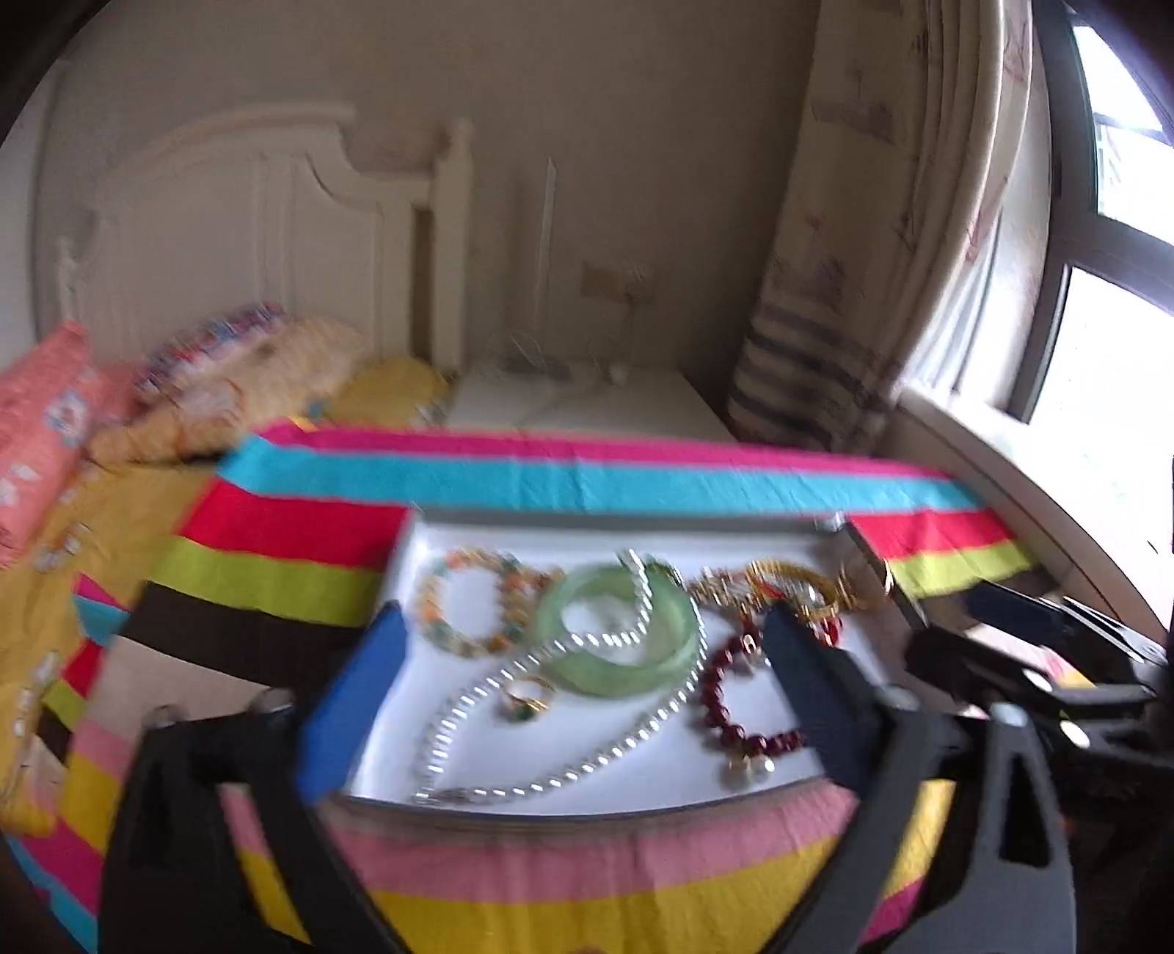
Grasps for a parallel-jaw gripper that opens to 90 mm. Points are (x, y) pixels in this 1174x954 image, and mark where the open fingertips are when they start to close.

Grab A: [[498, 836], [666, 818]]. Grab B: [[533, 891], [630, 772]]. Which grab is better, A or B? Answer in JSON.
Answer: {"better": "B", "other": "too_narrow"}

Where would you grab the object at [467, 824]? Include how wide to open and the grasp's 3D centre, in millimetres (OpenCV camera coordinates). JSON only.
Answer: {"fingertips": [[620, 799], [628, 857]], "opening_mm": 26, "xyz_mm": [14, 129, 133]}

